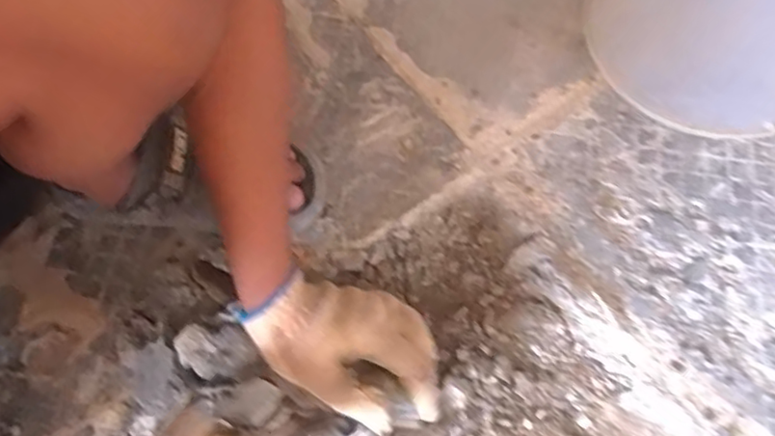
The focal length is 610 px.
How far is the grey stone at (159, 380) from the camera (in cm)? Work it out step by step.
Opposite edges: (162, 337), (148, 434)
Physical size ≈ 8.3 cm
Size in the image = √((162 - 148)² + (434 - 337)²) = 98 px
Distance = focal length · physical size / size in the image = 610 · 8.3 / 98 = 51.7 cm
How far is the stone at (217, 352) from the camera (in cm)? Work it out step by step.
Opposite edges: (176, 352), (258, 352)
Physical size ≈ 7.0 cm
Size in the image = 258 - 176 = 82 px
Distance = focal length · physical size / size in the image = 610 · 7.0 / 82 = 52.1 cm
